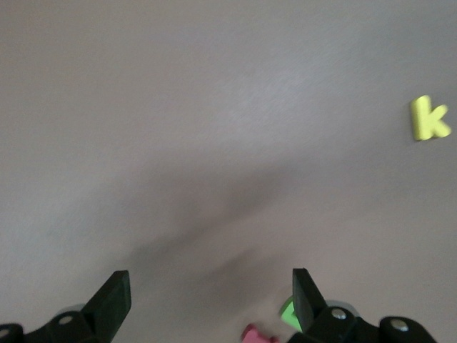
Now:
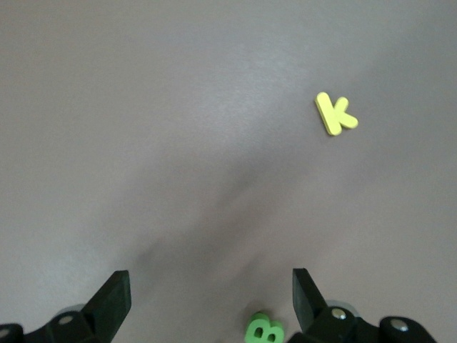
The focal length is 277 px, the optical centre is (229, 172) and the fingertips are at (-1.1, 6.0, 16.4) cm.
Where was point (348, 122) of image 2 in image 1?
[440, 130]
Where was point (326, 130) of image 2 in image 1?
[413, 135]
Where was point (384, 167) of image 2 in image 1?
out of view
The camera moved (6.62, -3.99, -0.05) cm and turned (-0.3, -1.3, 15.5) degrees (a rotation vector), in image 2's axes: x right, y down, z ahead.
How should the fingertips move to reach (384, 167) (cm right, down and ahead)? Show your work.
Match in image 1: out of view, so can't triangulate
Depth ≈ 21.7 cm
Right of the camera = (x - centre x) × depth / focal length = (384 - 229) × 21.7 / 277 = 12.1 cm
Down from the camera = (y - centre y) × depth / focal length = (167 - 172) × 21.7 / 277 = -0.4 cm
Offset = (right, down, depth) - fingertips = (12.1, -0.4, 21.7) - (-1.1, 6.0, 16.4) = (13.2, -6.4, 5.3) cm
Would the fingertips close on that exact spot? no
